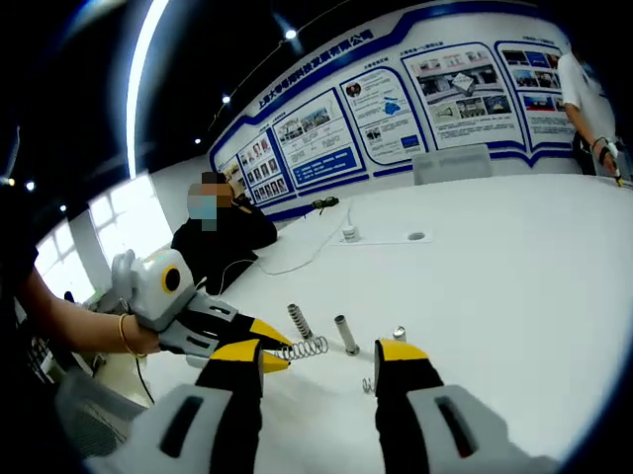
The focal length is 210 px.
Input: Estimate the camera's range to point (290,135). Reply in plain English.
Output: I'd estimate 2.6 m.
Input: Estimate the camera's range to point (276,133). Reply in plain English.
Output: I'd estimate 2.7 m.
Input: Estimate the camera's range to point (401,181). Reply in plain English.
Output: I'd estimate 2.1 m.
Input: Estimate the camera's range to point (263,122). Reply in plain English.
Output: I'd estimate 2.8 m.
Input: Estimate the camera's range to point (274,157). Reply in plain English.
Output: I'd estimate 3.0 m.
